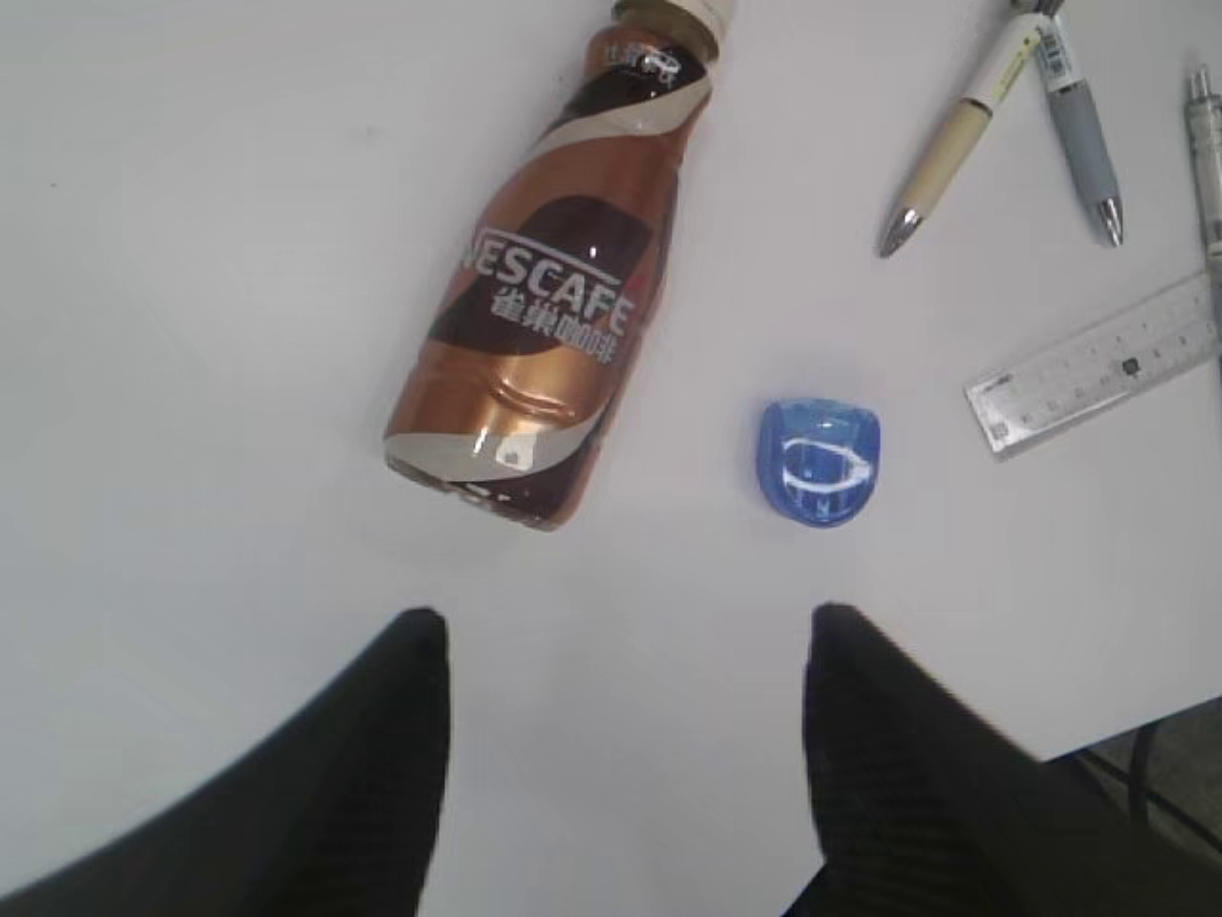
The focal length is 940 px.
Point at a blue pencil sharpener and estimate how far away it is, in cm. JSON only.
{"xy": [821, 447], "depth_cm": 29.4}
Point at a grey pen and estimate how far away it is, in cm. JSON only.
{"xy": [1072, 100], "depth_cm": 31.3}
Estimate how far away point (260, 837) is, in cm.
7.1
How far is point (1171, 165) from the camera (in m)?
0.329
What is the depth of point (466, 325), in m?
0.244
